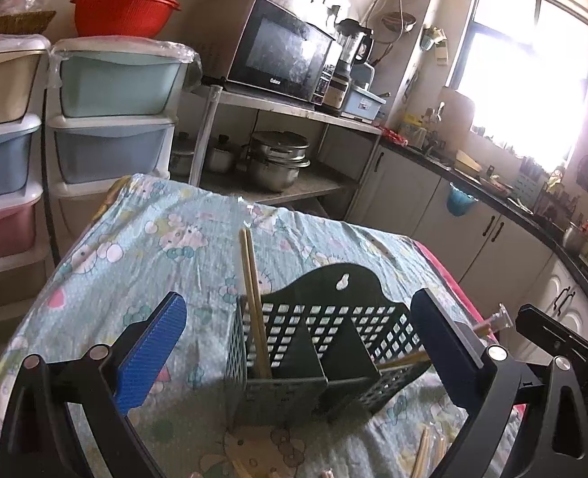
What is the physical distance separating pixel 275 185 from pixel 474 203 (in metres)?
1.062

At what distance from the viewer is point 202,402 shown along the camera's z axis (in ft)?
0.744

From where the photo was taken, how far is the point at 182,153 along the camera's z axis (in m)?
0.875

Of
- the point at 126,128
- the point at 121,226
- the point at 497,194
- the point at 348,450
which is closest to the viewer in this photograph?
the point at 348,450

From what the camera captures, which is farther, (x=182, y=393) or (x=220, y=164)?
(x=220, y=164)

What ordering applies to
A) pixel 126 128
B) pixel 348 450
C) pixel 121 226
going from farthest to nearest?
pixel 126 128 > pixel 121 226 > pixel 348 450

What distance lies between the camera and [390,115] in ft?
5.508

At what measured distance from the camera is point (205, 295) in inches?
13.79

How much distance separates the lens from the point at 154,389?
0.713 feet

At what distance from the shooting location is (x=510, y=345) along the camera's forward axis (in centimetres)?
106.7

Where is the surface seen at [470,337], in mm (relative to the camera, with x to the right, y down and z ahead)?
(58, 33, 74)

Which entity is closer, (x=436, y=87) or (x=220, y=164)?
(x=220, y=164)

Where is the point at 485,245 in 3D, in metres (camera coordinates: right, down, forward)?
(1.057, 0.056, 1.270)

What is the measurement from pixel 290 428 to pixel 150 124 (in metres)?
0.626

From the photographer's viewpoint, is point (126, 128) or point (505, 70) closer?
point (126, 128)

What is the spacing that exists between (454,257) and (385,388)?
1425mm

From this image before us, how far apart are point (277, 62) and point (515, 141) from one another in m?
1.829

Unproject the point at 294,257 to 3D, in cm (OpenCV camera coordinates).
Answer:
(0.2, 3.2, 49.5)

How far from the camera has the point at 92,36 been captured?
34.3 centimetres

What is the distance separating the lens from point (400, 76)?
1.531 m

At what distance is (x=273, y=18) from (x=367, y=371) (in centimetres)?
80.3

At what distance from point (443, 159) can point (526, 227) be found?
72.1 centimetres

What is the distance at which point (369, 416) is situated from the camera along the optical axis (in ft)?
0.859
